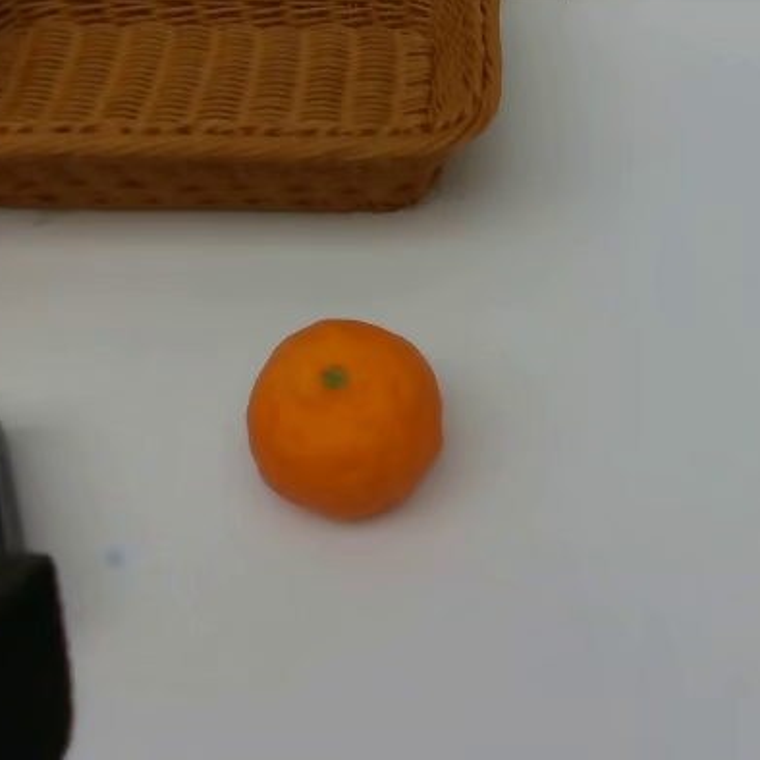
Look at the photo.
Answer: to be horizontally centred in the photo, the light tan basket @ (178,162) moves right.
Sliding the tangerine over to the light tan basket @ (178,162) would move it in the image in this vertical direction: up.
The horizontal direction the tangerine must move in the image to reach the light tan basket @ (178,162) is left.
